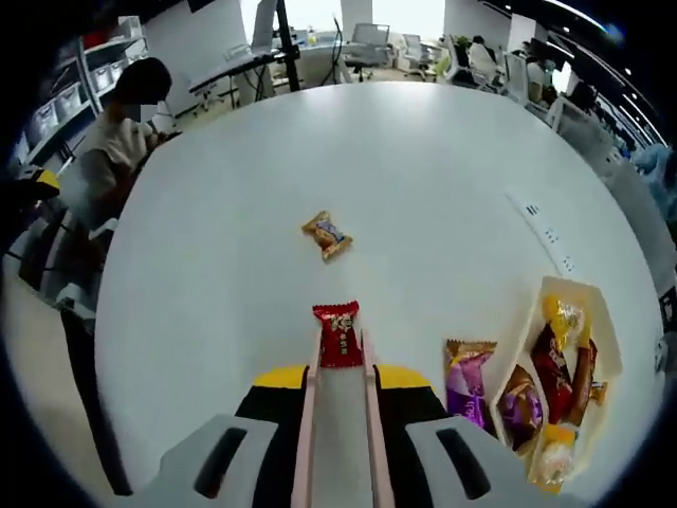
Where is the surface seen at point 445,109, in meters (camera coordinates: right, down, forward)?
(0.211, -0.310, 0.343)

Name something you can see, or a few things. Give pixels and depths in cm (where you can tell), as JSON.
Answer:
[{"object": "white table", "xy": [317, 138], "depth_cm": 27.7}, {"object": "orange packet", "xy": [326, 234], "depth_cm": 18.3}, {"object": "small red snack packet", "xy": [339, 331], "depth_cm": 14.3}, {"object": "white container", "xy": [606, 316]}, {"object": "purple packet", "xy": [467, 381], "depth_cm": 11.2}]

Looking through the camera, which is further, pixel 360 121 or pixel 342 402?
pixel 360 121

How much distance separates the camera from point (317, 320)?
0.155m

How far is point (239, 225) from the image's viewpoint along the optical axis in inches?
8.01

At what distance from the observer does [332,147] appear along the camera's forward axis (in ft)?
0.860

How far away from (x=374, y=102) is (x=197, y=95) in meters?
4.137

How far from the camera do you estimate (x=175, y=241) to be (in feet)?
0.656

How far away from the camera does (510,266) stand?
16.8cm

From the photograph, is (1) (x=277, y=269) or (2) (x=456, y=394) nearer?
(2) (x=456, y=394)

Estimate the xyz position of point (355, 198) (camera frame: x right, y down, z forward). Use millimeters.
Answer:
(13, -61, 213)

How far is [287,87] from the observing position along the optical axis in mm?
2494

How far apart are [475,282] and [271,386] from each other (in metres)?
0.168

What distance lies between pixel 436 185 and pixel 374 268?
12.6cm

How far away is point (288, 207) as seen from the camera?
8.31 inches

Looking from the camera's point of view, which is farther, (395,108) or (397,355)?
(395,108)

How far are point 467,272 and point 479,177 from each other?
5.83 inches

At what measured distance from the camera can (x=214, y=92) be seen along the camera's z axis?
2.505 m
